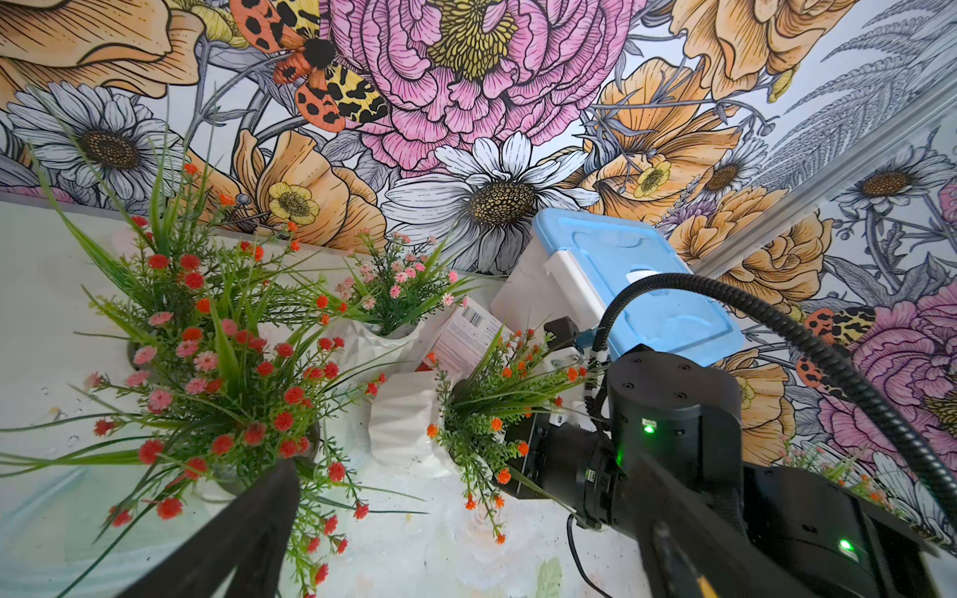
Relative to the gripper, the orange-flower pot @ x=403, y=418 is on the left.
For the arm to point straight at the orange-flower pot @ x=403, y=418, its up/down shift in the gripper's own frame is 15 centimeters down.
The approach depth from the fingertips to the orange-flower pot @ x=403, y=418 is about 16 centimeters.
